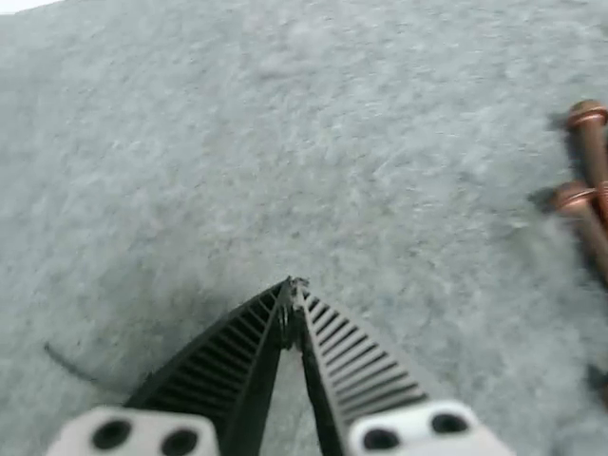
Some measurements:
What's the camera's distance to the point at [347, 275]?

0.208 meters.

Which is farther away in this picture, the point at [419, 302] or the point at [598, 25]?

The point at [598, 25].

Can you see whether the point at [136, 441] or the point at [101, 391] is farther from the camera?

The point at [101, 391].

